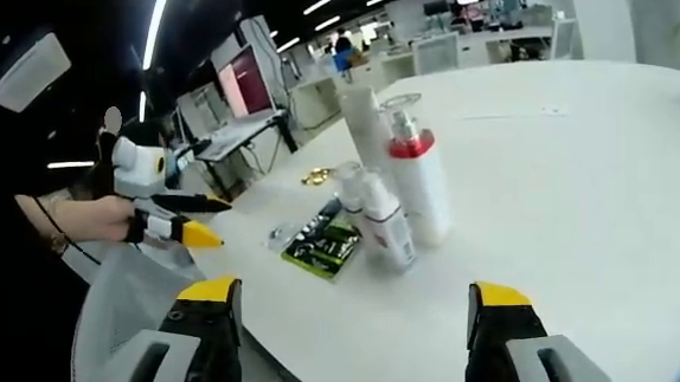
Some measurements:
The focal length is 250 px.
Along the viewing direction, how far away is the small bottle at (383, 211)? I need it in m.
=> 0.214 m.
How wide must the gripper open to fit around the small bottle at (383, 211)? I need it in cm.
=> 3.4 cm.
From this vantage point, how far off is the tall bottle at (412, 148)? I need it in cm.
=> 21.3 cm.
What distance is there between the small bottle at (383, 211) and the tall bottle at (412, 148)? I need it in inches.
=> 2.4 in.
